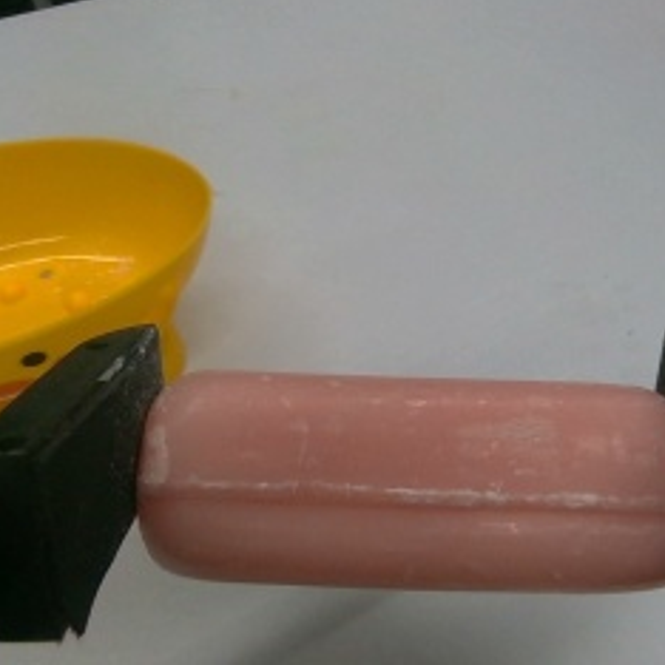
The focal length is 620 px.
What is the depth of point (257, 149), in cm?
26.9
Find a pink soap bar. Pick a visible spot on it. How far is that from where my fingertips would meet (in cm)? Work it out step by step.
Where the fingertips would meet: pixel (402, 359), depth: about 11.2 cm
Pink soap bar: pixel (348, 481), depth: about 7.7 cm
Forward = object depth - fingertip depth = 7.7 - 11.2 = -3.5 cm
Right of the fingertips: about -1.0 cm
Down from the fingertips: about 1.3 cm
Distance = sqrt(forward^2 + right^2 + down^2) = sqrt((-3.5)^2 + (-1.0)^2 + 1.3^2) = 3.9 cm
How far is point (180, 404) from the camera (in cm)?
8.2
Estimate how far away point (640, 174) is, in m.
0.269
